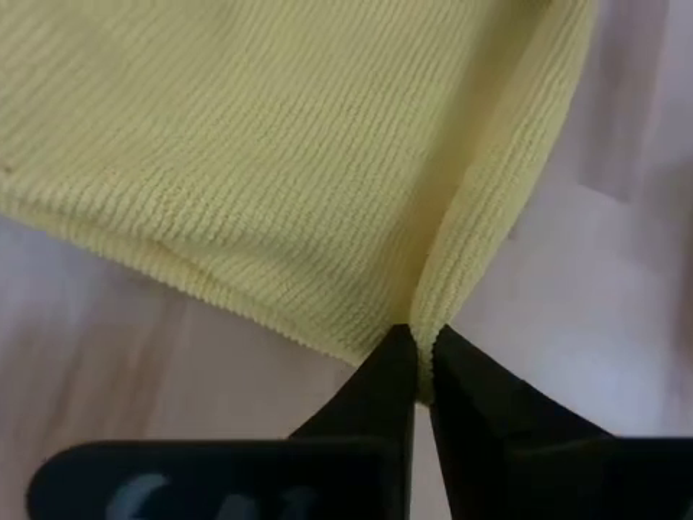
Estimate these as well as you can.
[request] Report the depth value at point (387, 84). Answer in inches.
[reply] About 4.9 inches from the camera.
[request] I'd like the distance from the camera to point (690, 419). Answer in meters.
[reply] Its depth is about 0.163 meters.
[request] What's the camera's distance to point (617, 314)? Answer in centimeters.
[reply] 15.4 centimeters, roughly.
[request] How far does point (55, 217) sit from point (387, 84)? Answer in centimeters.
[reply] Looks like 8.6 centimeters.
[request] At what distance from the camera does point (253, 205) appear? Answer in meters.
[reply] 0.113 meters or so.
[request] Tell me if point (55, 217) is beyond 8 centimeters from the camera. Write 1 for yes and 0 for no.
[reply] 1
